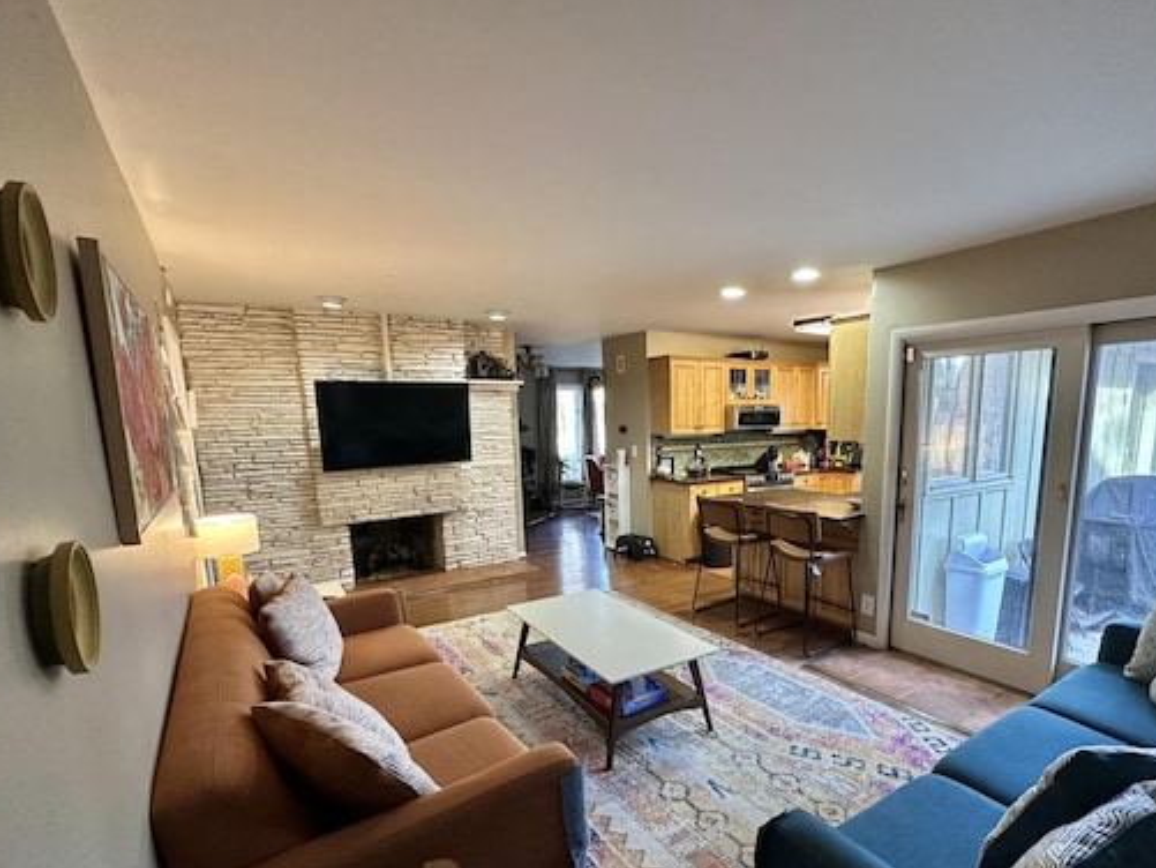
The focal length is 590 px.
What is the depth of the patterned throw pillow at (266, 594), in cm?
262.7
